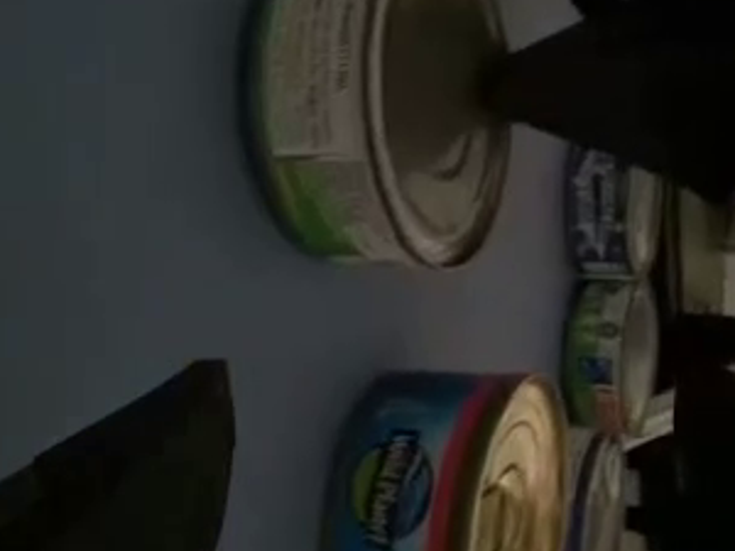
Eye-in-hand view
how far between the spot at pixel (72, 348) and the spot at pixel (554, 241)
Answer in centimeters.
=> About 28.9 cm
For the log: distance between the spot at pixel (91, 131) and the spot at pixel (50, 52) in centimeters?
=> About 1.5 cm
how far between the spot at pixel (493, 86) and the spot at pixel (140, 432)
Answer in centimeters.
=> About 16.9 cm
In this picture, how far from the camera is the spot at pixel (493, 86) in centimeters?
=> About 22.4 cm
Can you tell how far the spot at pixel (91, 131) is from the camera in centimeters?
=> About 14.3 cm
